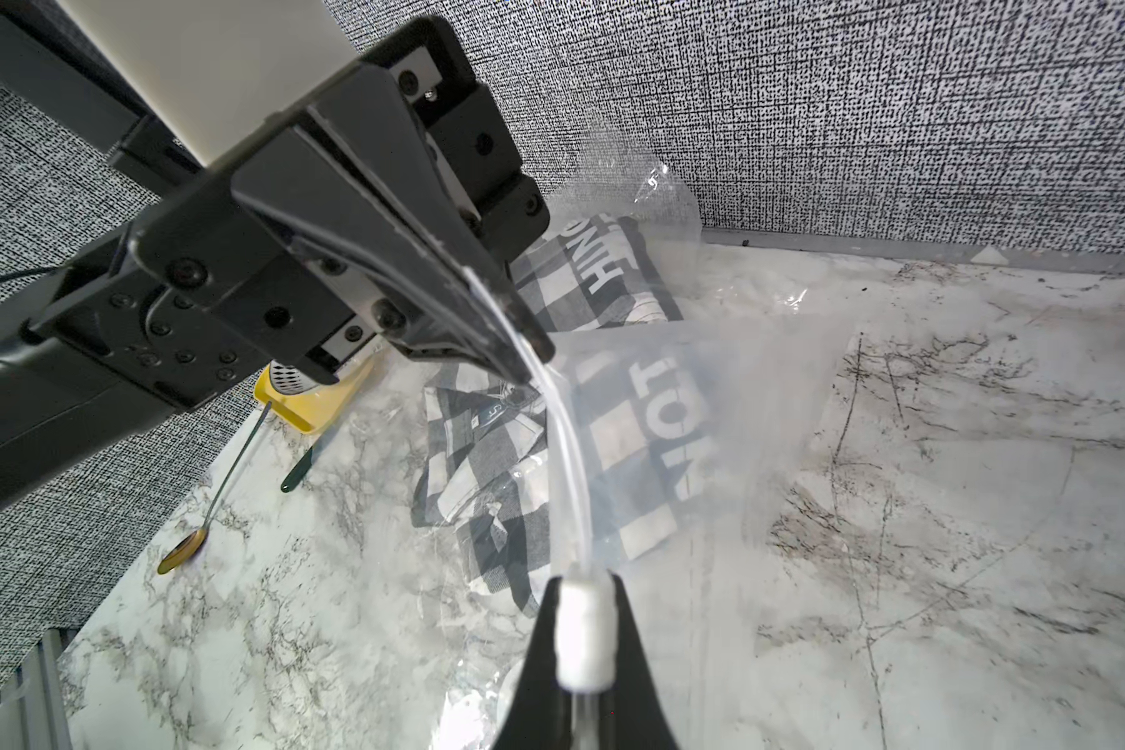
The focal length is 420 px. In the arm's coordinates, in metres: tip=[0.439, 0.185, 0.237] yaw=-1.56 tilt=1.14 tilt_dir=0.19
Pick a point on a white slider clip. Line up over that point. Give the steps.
White slider clip: pixel (584, 650)
Going straight down, the gripper lands at: (717, 669)
Error right in the image: about 0.007 m (measured parallel to the ground, though from here the point appears left of the landing spot)
Error up in the image: about -0.010 m (measured parallel to the ground, though from here the point appears above the landing spot)
Image right, in the arm's axes = (cos(yaw), sin(yaw)) = (cos(-1.56), sin(-1.56)) = (0.011, -1.000)
Image up, in the arm's axes = (-sin(yaw), cos(yaw)) = (1.000, 0.011)
Move = error right * image right + error up * image up = 0.007 * (0.011, -1.000) + (-0.010) * (1.000, 0.011) = (-0.010, -0.007) m
Goal = tip + move = (0.439, 0.185) + (-0.010, -0.007) = (0.429, 0.178) m
Length of the move = sqrt((-0.010)^2 + (-0.007)^2) = 0.012 m
Lined up already (within 0.02 m)? 0.012 < 0.02, so yes
